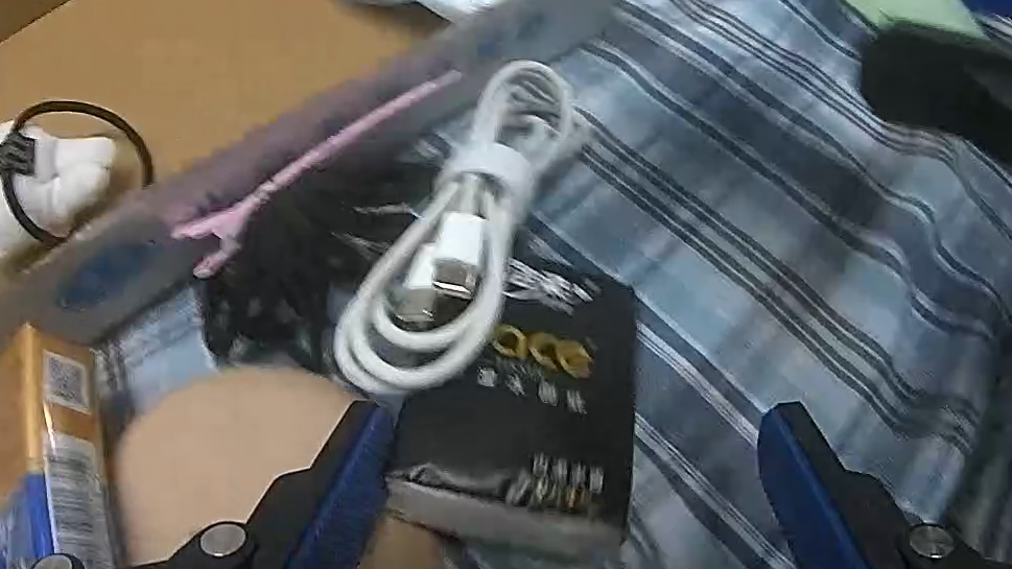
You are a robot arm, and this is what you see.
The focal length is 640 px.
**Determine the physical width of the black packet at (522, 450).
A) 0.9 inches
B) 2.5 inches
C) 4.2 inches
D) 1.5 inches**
D

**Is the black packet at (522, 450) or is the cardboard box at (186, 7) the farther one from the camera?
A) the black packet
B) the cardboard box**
B

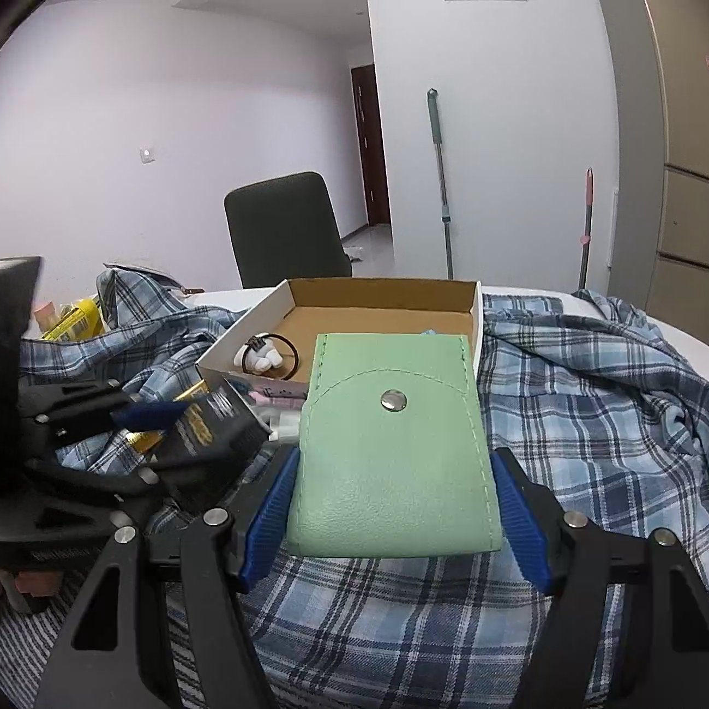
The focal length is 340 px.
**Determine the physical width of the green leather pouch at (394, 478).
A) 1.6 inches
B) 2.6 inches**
B

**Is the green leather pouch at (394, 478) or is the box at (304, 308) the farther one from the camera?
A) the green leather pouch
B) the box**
B

